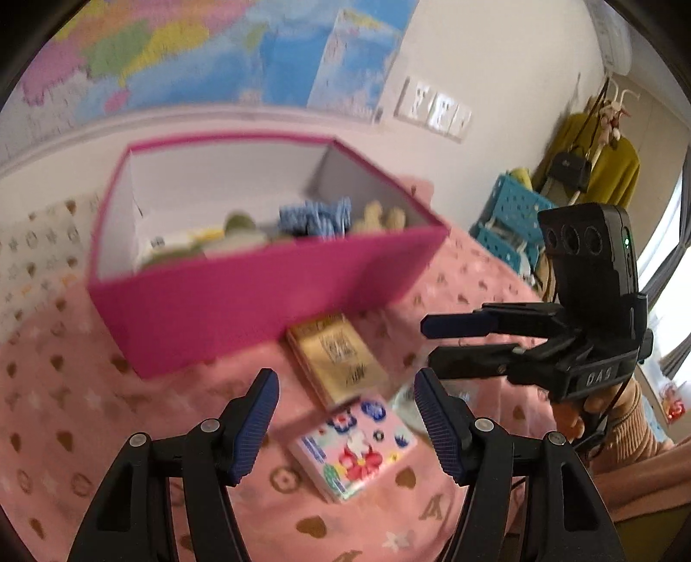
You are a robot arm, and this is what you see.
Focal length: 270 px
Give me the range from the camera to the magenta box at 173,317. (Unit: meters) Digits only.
0.133
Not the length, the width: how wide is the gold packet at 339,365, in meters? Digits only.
0.054
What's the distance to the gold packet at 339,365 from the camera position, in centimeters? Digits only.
19.7
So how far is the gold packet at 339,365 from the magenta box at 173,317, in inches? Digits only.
4.8
